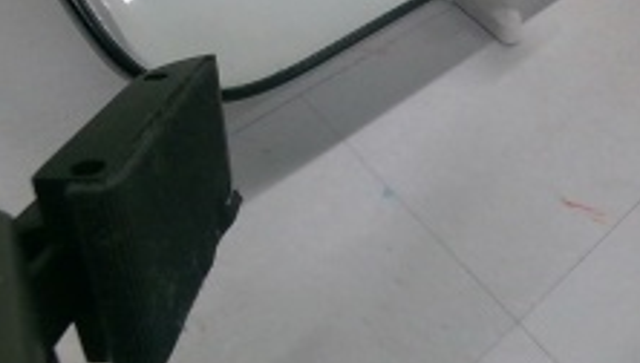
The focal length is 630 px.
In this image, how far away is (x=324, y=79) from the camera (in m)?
0.198

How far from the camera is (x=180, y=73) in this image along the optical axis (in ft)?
0.332

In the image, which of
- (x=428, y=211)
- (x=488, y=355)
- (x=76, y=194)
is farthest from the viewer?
(x=428, y=211)

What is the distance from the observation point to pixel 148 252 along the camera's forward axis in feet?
0.272

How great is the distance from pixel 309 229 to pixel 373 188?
0.022 m

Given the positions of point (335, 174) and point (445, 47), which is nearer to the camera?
point (335, 174)

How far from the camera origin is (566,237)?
6.68 inches

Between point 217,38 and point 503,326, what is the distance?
0.100 metres

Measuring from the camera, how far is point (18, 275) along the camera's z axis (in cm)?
7.1

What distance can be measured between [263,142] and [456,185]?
57 mm

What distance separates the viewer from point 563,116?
0.192m

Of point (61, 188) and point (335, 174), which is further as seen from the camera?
point (335, 174)

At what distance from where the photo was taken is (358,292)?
6.35 inches

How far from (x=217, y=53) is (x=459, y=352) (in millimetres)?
93

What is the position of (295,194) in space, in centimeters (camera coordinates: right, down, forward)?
(-0.6, 0.3, 17.6)

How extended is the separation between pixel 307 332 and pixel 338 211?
0.034 m

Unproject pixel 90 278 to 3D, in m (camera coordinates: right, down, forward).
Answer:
(-0.027, 0.011, 0.080)

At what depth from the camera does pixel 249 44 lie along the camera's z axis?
155mm

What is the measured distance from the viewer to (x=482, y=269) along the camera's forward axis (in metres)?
0.165

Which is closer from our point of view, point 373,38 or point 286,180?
point 286,180

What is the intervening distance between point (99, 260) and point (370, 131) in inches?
4.66

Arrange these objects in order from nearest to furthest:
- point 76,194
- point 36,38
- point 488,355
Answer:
point 76,194 < point 488,355 < point 36,38

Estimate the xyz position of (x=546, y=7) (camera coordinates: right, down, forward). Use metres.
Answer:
(0.083, -0.064, 0.218)
